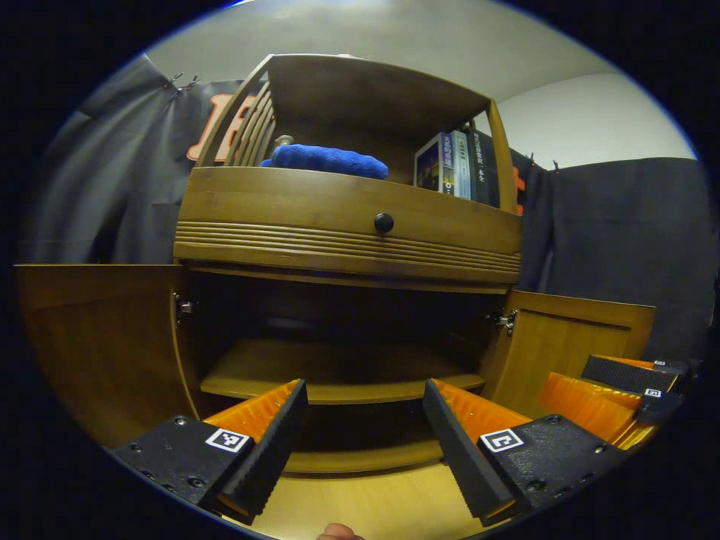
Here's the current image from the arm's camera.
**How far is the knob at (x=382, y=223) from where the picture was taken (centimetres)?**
29.1

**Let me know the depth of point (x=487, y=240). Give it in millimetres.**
339

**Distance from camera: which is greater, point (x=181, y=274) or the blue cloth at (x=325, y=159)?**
blue cloth at (x=325, y=159)

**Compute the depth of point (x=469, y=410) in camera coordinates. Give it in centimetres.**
9.7

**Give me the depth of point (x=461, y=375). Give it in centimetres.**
41.3

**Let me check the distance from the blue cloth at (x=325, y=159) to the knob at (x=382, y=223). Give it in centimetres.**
14.8

